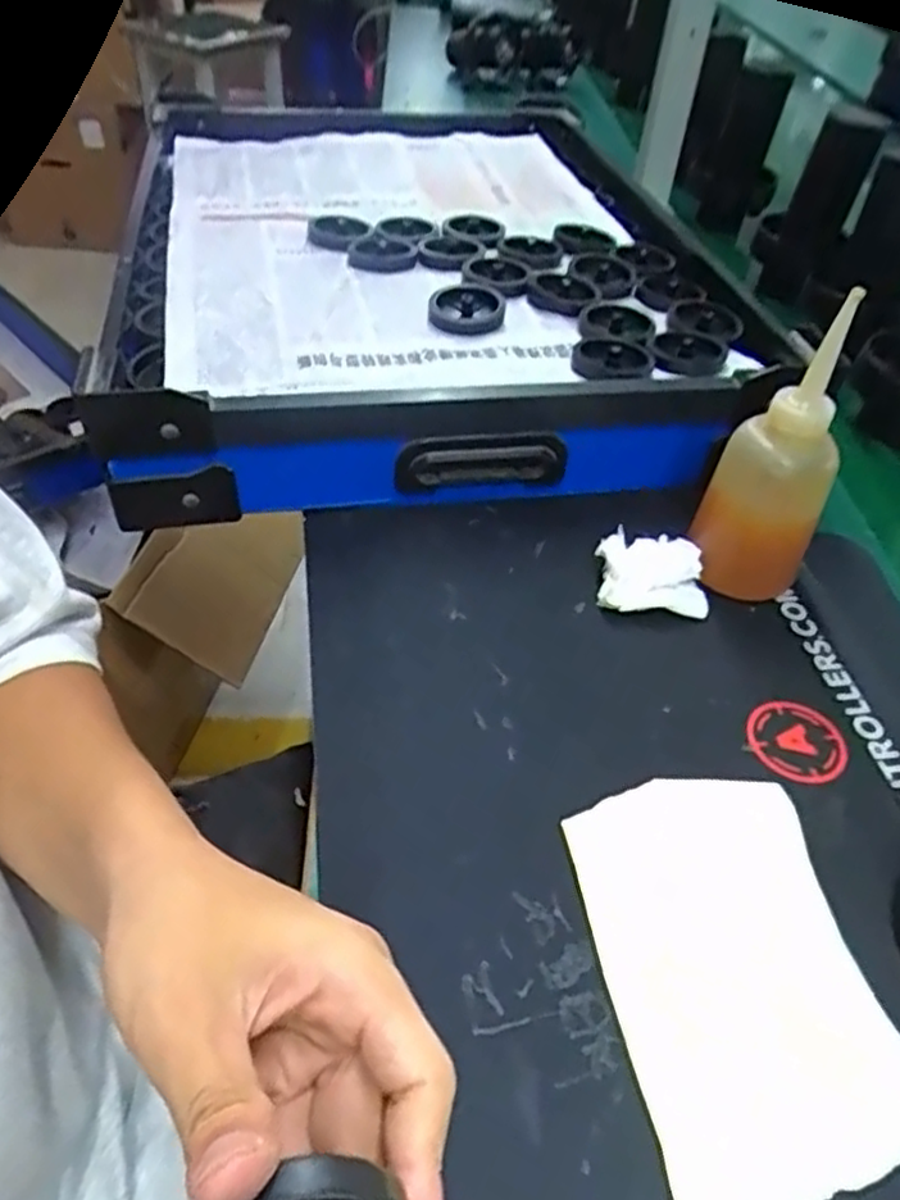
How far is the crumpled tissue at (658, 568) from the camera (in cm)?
47.6
